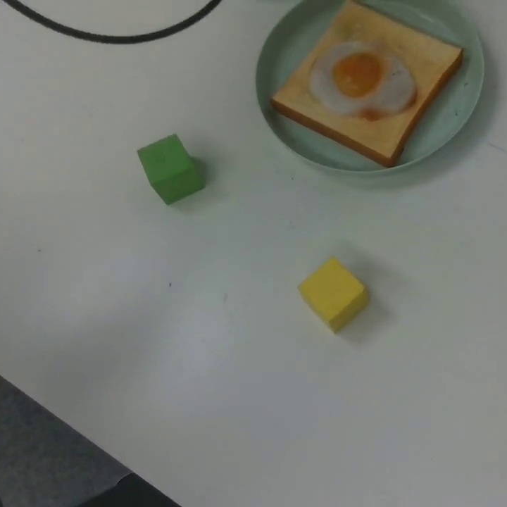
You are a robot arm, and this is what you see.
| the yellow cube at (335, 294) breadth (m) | 0.04 |
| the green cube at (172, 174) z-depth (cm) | 50 |
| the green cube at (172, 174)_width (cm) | 4 |
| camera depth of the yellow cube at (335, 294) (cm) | 44 |
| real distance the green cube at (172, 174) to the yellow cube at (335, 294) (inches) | 6 |
